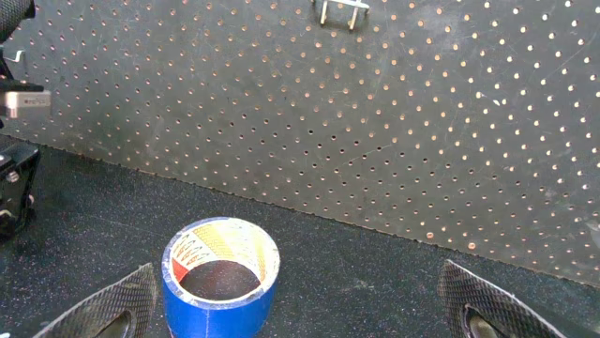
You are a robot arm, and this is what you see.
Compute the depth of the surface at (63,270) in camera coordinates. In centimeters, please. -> 25.4 centimeters
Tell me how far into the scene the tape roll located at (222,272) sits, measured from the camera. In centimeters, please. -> 28.3 centimeters
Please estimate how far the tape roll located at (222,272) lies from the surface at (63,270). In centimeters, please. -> 13.0 centimeters
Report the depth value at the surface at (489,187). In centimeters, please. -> 33.0 centimeters
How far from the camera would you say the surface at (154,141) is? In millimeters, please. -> 375 millimeters
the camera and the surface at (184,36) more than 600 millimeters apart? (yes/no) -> no
